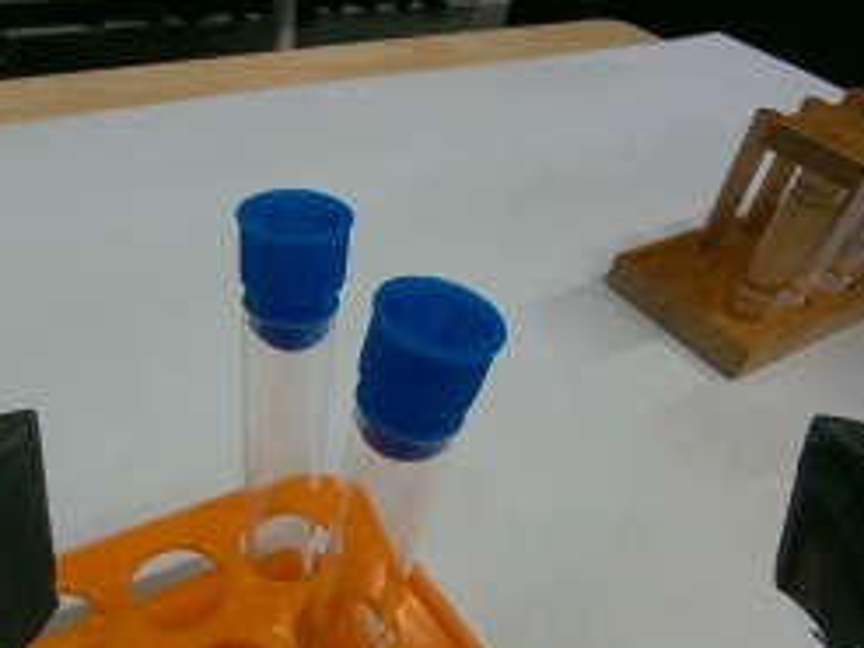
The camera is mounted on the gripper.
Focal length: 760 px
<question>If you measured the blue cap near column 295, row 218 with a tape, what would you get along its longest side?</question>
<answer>Around 2.3 centimetres</answer>
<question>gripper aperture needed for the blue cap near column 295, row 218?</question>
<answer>Around 1.5 centimetres</answer>
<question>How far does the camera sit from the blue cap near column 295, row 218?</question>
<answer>Around 10.9 centimetres</answer>
